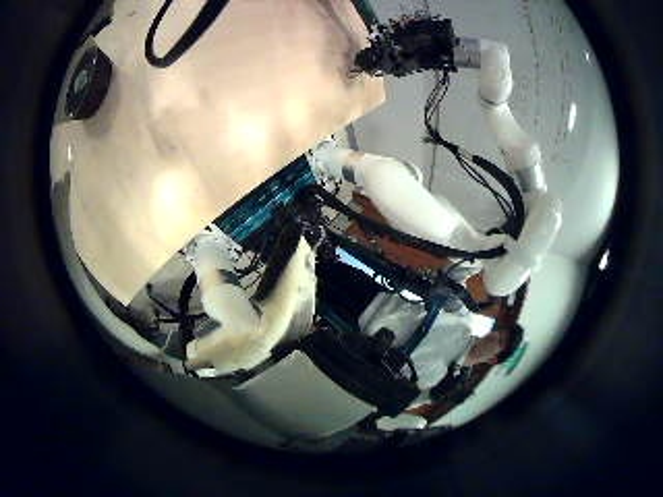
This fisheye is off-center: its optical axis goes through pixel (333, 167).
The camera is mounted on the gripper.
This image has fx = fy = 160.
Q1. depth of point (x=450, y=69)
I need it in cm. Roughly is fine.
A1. Approximately 28 cm.

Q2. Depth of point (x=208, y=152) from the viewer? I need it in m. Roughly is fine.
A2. Approximately 0.25 m.

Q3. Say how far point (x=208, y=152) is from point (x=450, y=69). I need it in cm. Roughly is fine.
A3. Approximately 57 cm.

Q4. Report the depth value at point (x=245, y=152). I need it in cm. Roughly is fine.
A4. Approximately 31 cm.

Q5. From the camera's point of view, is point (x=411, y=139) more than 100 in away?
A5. Nope.

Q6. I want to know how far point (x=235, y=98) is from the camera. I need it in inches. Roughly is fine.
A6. Approximately 10 in.

